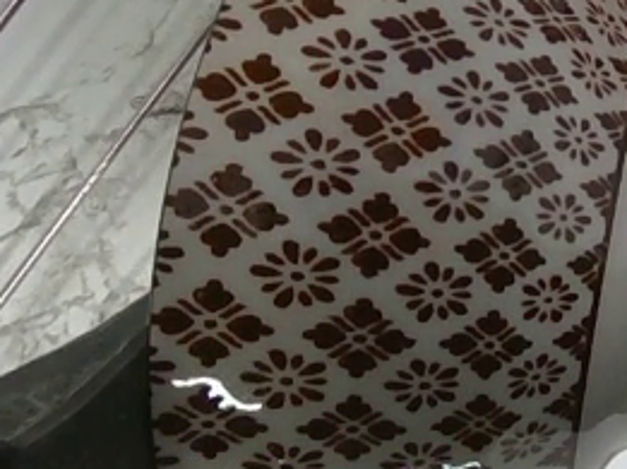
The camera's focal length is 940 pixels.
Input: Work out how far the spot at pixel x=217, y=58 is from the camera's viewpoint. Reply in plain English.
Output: Maybe 100 millimetres.
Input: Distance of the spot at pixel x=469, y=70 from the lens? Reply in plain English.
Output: The depth is 101 millimetres.
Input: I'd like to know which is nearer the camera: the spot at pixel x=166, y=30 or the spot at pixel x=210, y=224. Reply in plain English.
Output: Should be the spot at pixel x=210, y=224.
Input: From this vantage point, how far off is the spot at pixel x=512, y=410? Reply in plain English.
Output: 86 millimetres or so.
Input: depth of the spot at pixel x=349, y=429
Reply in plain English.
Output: It's 83 millimetres away.
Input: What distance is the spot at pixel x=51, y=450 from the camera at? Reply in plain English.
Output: Looks like 83 millimetres.
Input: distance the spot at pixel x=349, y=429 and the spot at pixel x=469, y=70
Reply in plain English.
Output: About 41 millimetres, straight-line.
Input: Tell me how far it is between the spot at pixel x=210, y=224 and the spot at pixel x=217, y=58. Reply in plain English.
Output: The distance is about 17 millimetres.
